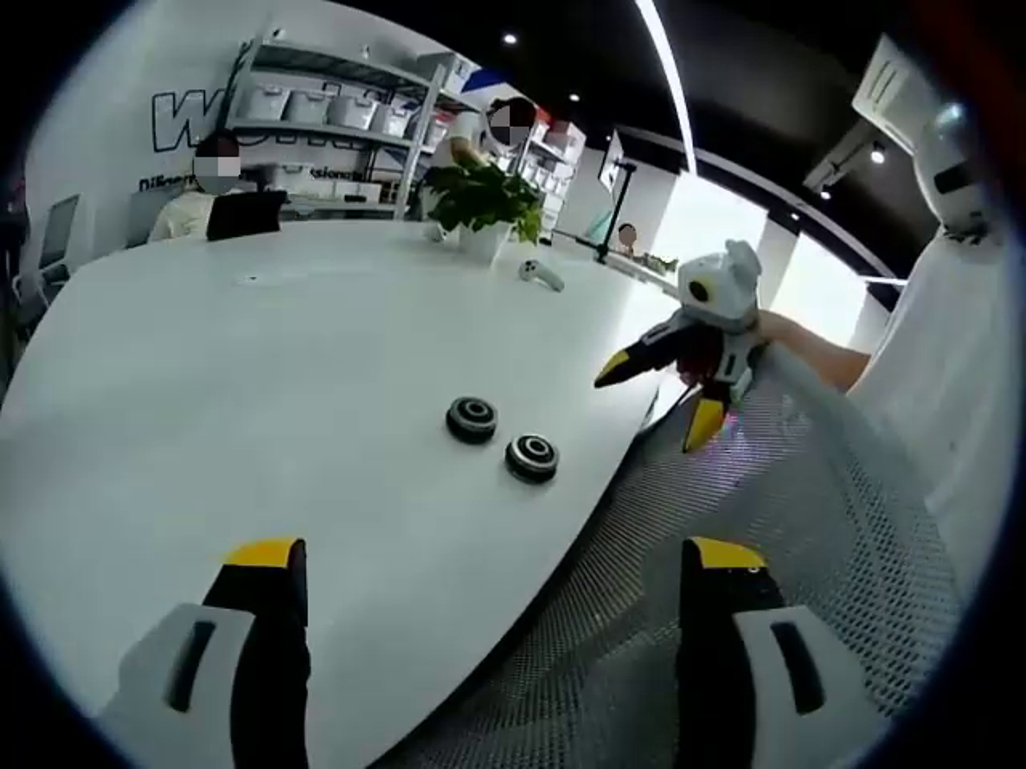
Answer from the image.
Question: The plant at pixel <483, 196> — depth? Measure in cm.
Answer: 80.4cm

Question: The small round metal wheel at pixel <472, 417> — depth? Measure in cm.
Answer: 27.9cm

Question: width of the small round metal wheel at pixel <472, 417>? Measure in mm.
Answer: 42mm

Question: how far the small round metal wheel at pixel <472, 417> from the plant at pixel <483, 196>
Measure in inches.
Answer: 29.7in

